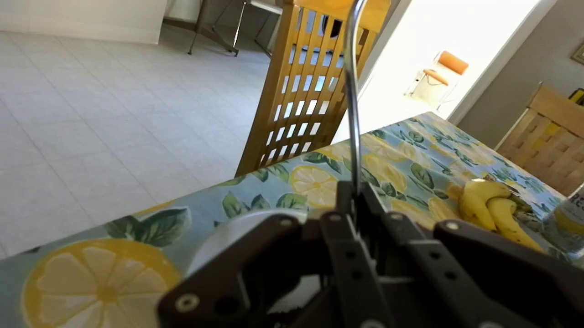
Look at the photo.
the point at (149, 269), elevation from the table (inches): 0.0
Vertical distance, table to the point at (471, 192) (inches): 1.0
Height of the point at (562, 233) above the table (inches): 0.6
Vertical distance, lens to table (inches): 7.4
